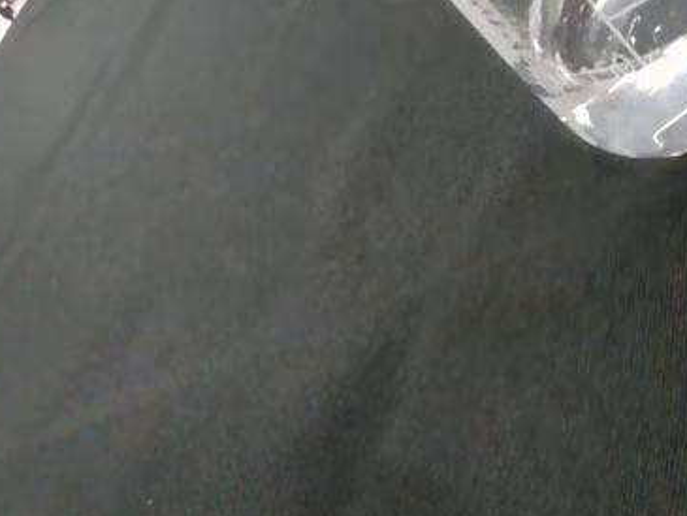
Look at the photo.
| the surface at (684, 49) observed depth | 15 cm |
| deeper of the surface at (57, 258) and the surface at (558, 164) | the surface at (57, 258) |
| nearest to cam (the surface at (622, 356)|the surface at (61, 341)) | the surface at (622, 356) |
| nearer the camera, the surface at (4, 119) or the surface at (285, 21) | the surface at (285, 21) |
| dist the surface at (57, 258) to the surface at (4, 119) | 23 cm |
